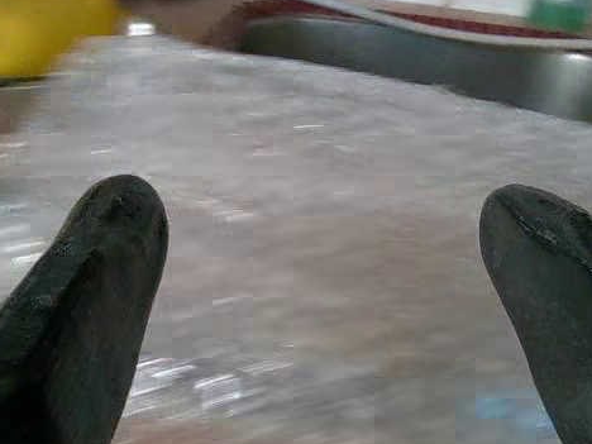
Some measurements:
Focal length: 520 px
### distance from camera to point (434,418) (cm)?
Maybe 12.3 centimetres.

### Check whether the distance from the camera to point (115,191) is below 6 centimetres. (yes/no)
no

### is point (240,233) behind point (185,411) depth-wise
(yes/no)
yes

### What's the range from the camera to point (282,27) (cm)?
Approximately 53.9 centimetres.

### Would you say point (582,32) is behind point (483,146), depth-wise, from the camera's view? (yes/no)
yes

